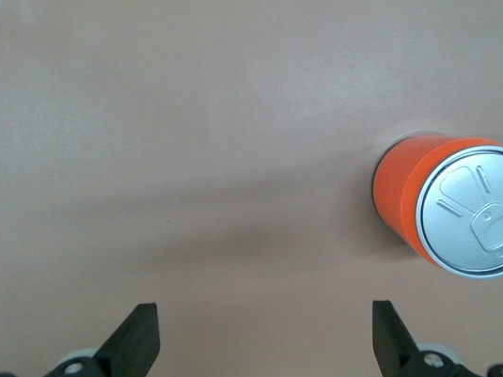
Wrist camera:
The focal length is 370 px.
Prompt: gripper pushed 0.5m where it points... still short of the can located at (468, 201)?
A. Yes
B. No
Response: B. No

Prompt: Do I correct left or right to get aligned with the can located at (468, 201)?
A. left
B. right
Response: B. right

